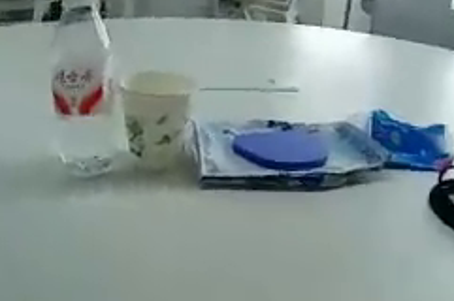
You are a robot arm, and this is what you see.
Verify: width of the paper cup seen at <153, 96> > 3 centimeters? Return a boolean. True
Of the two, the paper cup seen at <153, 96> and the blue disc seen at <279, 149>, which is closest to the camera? the paper cup
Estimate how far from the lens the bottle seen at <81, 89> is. Approximately 32 centimeters.
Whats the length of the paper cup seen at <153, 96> 10 centimeters, roughly.
